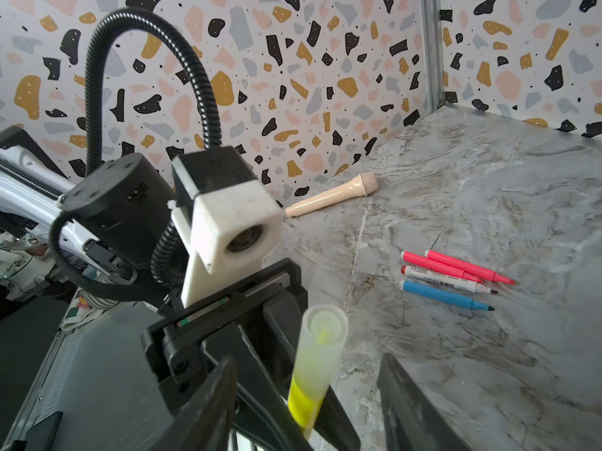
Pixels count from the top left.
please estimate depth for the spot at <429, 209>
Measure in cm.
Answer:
49.2 cm
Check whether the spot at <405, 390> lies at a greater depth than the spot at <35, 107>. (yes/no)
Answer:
no
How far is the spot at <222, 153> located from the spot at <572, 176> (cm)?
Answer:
57.6 cm
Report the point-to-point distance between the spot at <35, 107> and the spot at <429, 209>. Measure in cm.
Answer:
78.6 cm
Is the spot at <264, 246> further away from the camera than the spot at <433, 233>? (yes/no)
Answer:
no
